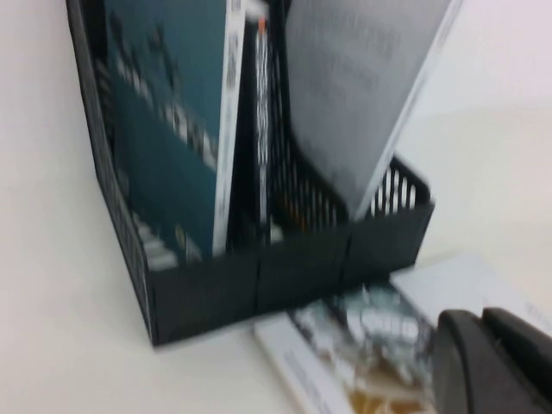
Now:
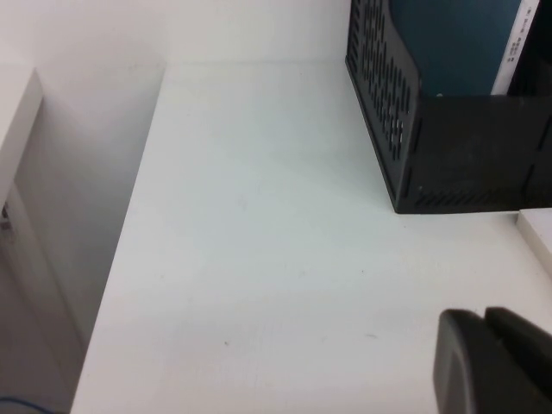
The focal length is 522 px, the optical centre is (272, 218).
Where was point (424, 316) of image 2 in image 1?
out of view
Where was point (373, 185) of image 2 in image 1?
[131, 320]
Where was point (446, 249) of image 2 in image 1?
[198, 376]
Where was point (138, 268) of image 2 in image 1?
out of view
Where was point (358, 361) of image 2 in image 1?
out of view
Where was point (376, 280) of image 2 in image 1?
out of view
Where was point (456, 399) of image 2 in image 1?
on the gripper
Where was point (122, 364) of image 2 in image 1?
out of view
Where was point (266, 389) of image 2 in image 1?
out of view
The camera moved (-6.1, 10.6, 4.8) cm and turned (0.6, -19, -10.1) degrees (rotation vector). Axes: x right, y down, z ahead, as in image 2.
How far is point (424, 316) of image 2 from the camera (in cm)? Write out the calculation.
In image 1: out of view, so can't triangulate
Depth by eye ≈ 31.0 cm
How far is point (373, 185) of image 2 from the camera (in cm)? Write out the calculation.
In image 1: (131, 320)
Lens distortion: small
With the camera's turn undone = (131, 320) rotated by (-0.6, 19, 10.1) degrees = (291, 311)
Parallax in y = 311 - 185 = 126 px
Pixels from centre = 311 - 218 = 93 px
Depth = (focal length × move down - pixels from centre × move ahead) / parallax = (522 × 10.6 - 93 × 4.8) / 126 = (5533.2 - 446.4) / 126 = 5086.8 / 126 = 40.4 cm
